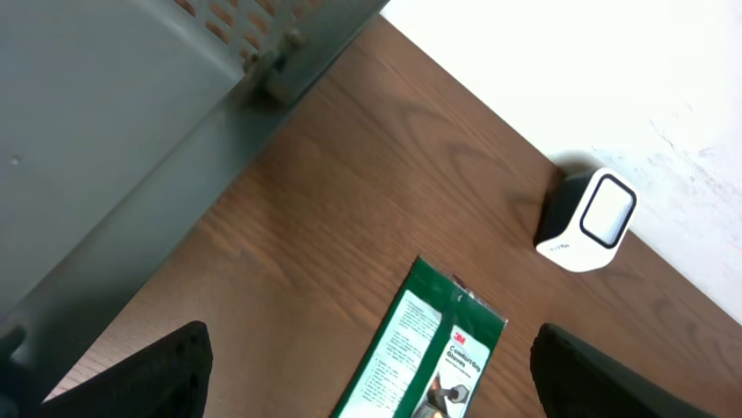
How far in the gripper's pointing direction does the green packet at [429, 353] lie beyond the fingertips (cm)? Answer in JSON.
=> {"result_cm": 22.6}
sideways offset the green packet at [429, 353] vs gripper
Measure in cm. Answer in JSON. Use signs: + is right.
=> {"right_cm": 6.1}
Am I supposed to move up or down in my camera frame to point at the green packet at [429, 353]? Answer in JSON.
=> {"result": "down"}
